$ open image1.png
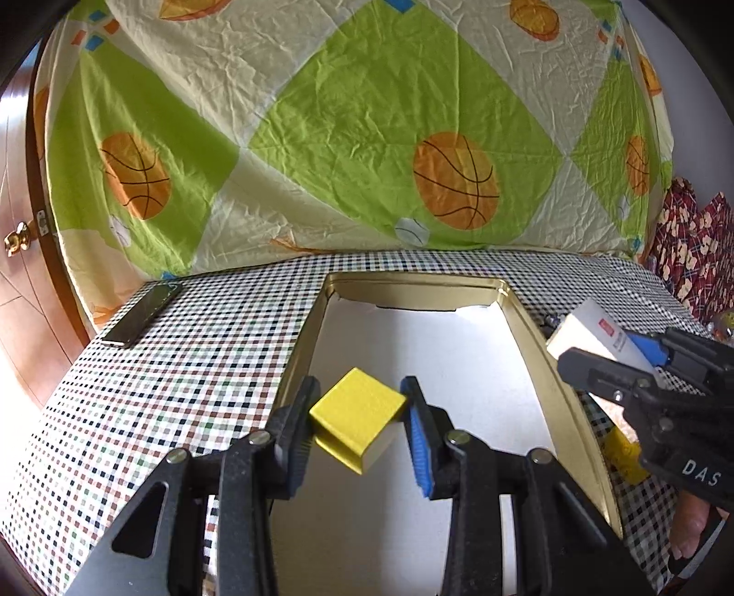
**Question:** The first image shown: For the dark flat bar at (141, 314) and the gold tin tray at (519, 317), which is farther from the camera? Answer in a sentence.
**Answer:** The dark flat bar is the more distant one.

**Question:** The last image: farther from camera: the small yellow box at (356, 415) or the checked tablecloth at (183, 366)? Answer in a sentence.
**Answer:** The checked tablecloth is further away.

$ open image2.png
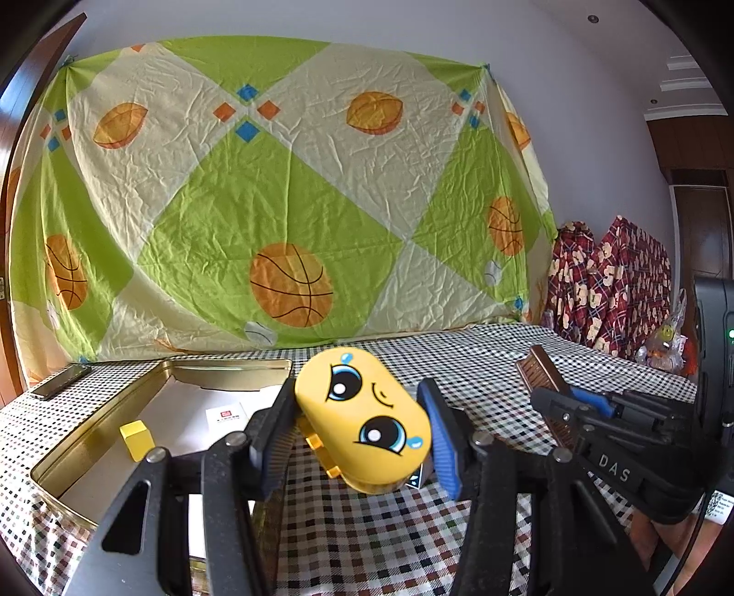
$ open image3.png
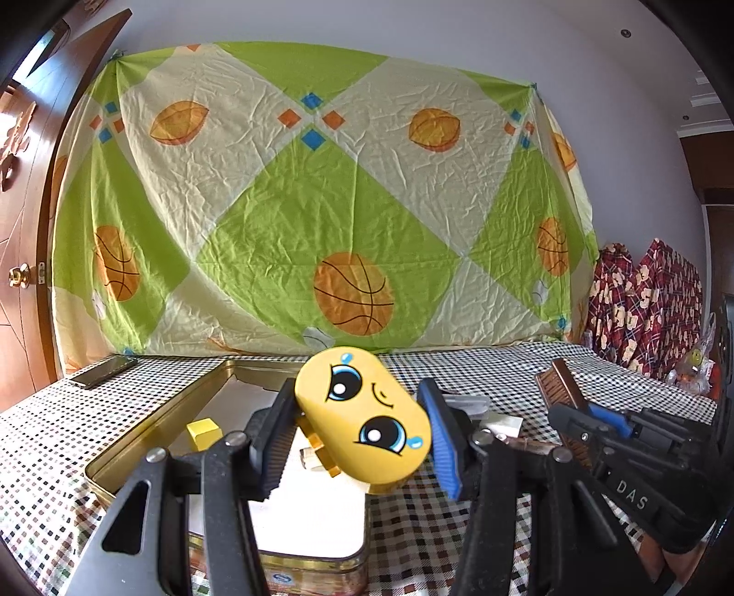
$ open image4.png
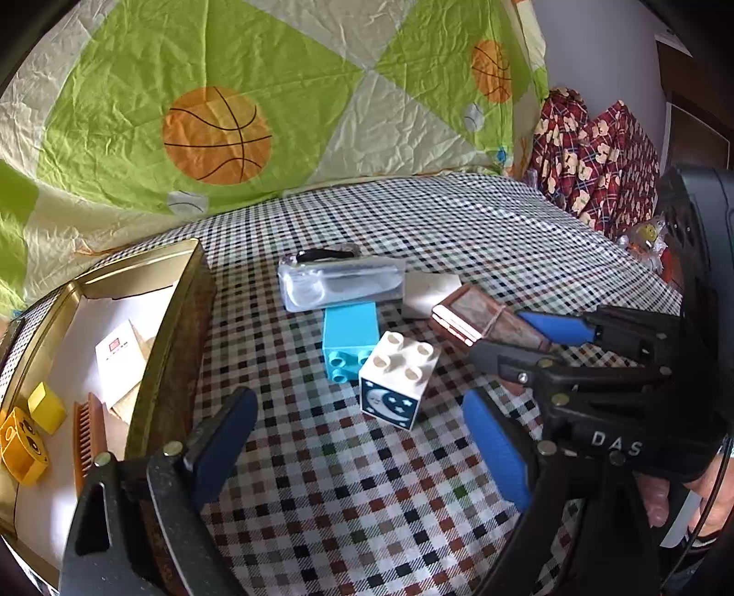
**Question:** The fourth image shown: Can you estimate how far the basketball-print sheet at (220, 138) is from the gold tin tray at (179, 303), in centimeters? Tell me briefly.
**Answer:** Straight line: 27.7 centimeters.

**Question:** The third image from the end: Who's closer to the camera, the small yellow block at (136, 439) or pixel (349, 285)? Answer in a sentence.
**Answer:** The small yellow block at (136, 439) is closest.

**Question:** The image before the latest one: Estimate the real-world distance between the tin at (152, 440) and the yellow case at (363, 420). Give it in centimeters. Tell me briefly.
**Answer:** Looks like 22.3 centimeters.

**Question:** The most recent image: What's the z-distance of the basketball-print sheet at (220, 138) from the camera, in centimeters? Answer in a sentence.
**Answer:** The basketball-print sheet at (220, 138) sits about 29.3 centimeters away.

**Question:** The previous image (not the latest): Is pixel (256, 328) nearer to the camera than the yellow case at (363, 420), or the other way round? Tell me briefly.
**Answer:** Closer: the yellow case at (363, 420)

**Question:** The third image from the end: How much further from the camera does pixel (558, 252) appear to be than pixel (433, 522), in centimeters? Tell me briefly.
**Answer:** by 56.7 centimeters

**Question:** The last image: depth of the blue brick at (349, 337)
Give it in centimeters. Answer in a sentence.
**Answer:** It's about 15.3 centimeters away.

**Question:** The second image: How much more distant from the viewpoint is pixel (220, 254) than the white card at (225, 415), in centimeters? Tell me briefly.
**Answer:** 20.8 centimeters.

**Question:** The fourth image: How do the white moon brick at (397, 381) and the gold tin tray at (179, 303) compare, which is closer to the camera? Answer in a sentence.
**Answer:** The white moon brick is closest.

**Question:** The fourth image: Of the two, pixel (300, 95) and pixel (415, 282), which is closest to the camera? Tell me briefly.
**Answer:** Pixel (415, 282), it seems.

